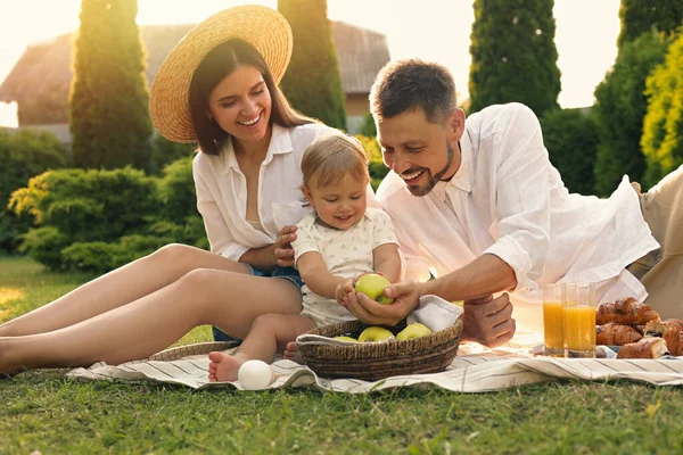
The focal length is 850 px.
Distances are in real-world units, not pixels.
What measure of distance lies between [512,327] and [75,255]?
7.90m

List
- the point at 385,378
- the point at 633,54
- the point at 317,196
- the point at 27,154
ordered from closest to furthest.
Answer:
the point at 385,378
the point at 317,196
the point at 633,54
the point at 27,154

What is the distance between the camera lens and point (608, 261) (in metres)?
3.75

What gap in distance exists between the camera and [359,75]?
23.8 metres

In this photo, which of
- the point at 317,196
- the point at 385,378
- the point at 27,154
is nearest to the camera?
the point at 385,378

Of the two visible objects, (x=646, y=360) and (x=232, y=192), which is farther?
(x=232, y=192)

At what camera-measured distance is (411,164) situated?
133 inches

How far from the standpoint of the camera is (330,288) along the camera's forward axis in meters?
3.29

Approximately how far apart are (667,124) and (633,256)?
446cm

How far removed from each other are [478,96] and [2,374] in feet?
27.2

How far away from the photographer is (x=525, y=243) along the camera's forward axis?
3.28 metres

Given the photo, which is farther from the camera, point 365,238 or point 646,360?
point 365,238

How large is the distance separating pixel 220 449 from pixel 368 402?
55cm

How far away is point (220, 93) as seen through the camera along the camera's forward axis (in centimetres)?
371

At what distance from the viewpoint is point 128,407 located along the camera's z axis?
2.82 metres

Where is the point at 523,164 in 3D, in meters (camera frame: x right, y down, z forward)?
(0.74, -0.26, 3.47)

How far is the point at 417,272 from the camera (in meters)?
3.88

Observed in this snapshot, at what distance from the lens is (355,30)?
84.7 ft

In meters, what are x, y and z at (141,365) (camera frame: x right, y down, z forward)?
(-0.76, 0.53, 3.25)

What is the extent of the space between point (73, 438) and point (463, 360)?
1.48m

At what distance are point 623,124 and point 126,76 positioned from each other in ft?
24.8

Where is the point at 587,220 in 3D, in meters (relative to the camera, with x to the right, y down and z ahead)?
(1.10, -0.03, 3.79)

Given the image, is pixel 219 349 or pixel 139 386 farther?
pixel 219 349
